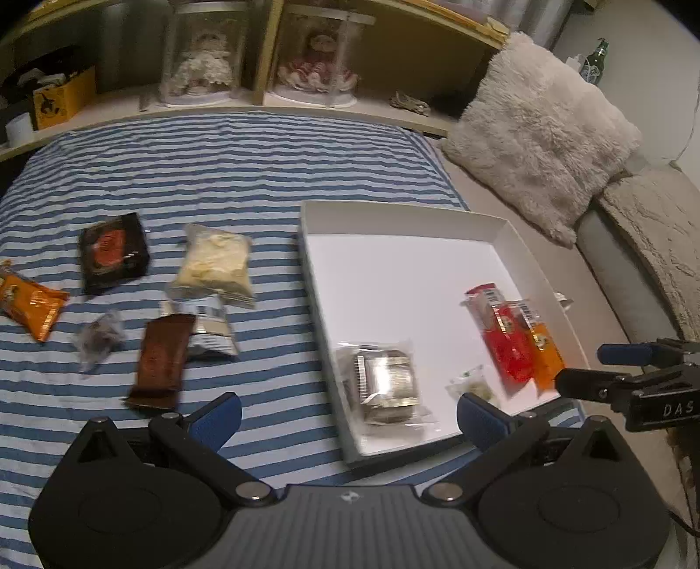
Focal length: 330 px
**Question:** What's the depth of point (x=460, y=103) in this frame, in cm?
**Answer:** Approximately 80.8 cm.

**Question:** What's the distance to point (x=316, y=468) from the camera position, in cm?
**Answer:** About 24.4 cm from the camera.

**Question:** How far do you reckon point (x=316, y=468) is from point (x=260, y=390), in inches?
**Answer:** roughly 3.2 in

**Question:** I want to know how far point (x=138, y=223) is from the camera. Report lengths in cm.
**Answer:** About 28.0 cm from the camera.

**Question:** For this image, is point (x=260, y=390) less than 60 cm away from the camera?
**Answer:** Yes

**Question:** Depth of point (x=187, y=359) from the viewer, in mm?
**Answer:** Close to 260 mm.

